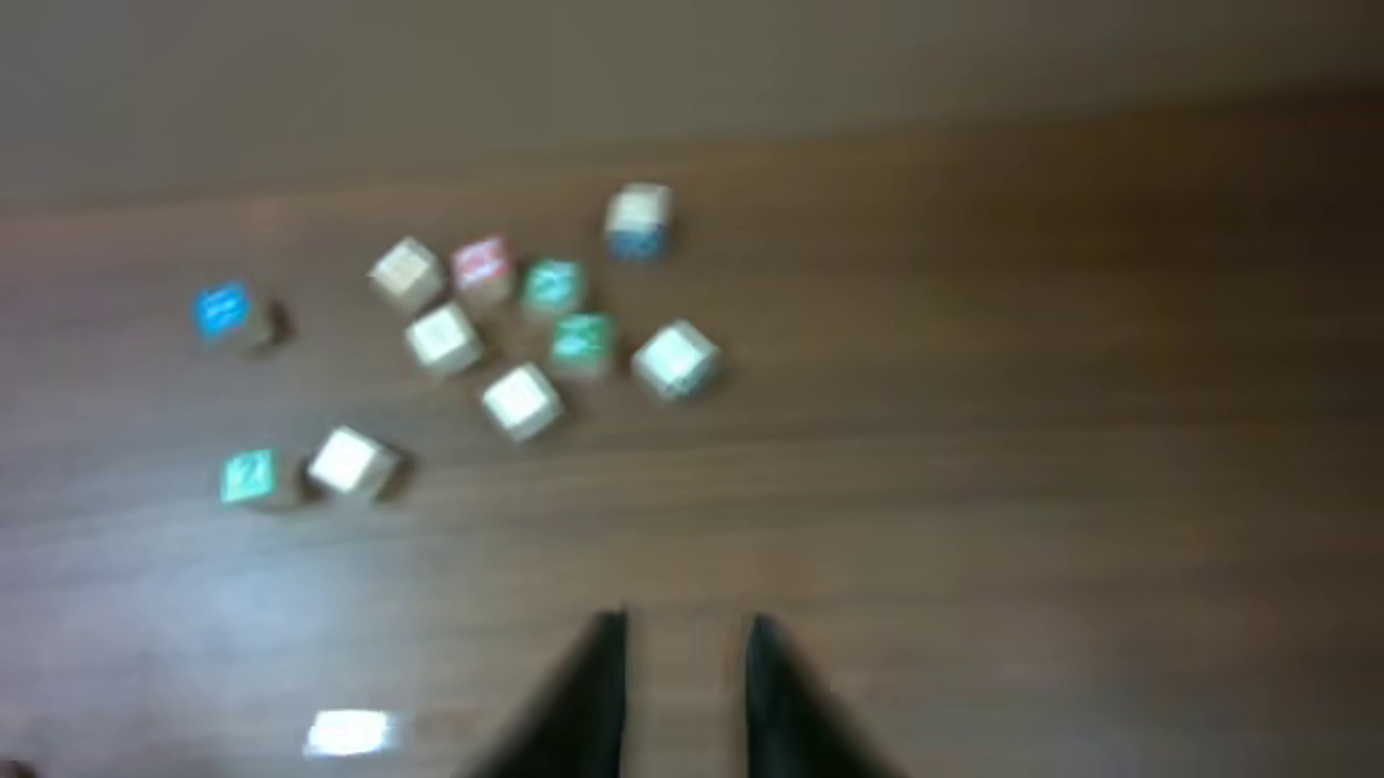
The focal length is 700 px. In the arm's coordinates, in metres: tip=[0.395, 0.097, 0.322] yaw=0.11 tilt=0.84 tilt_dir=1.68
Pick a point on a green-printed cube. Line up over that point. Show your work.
Green-printed cube: at (584, 333)
Where the gripper would land: (684, 682)
Gap right in the image: about -0.064 m
Gap up in the image: about 0.201 m
Image right, in the arm's axes = (cos(yaw), sin(yaw)) = (cos(0.11), sin(0.11)) = (0.994, 0.110)
Image up, in the arm's axes = (-sin(yaw), cos(yaw)) = (-0.110, 0.994)
Move = gap right * image right + gap up * image up = -0.064 * (0.994, 0.110) + 0.201 * (-0.110, 0.994) = (-0.086, 0.193) m
Goal = tip + move = (0.395, 0.097) + (-0.086, 0.193) = (0.309, 0.290) m
Distance to move = sqrt((-0.086)^2 + 0.193^2) = 0.211 m
Lined up before the move (within 0.02 m)? 0.211 >= 0.02, so no
